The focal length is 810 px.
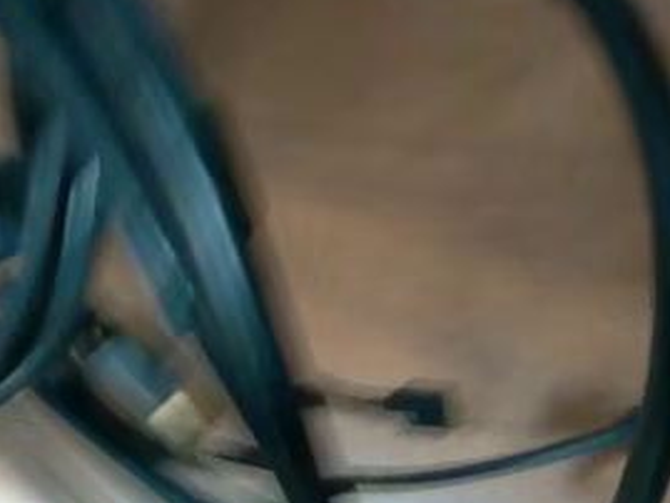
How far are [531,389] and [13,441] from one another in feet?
1.670

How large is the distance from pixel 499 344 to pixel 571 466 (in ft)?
0.186

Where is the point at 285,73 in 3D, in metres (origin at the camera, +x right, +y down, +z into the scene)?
(-0.031, -0.112, 0.520)

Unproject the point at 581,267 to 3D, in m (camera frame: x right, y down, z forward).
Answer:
(0.086, 0.006, 0.280)

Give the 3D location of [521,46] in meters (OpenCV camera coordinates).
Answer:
(0.080, -0.088, 0.351)

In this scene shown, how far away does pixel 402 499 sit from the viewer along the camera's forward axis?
0.302 meters

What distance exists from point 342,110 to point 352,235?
8.6 centimetres

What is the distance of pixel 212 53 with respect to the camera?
63.0cm

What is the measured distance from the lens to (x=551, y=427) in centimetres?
26.4

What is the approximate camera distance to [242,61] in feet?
1.892

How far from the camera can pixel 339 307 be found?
380mm

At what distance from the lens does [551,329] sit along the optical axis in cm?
28.0

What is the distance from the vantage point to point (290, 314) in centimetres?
40.9

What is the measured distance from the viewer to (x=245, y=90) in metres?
0.558

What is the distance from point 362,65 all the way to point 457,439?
23.1 cm

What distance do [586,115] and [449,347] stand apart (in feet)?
0.334

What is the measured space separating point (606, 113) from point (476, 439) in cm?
12.9

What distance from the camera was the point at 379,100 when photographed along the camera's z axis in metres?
0.421
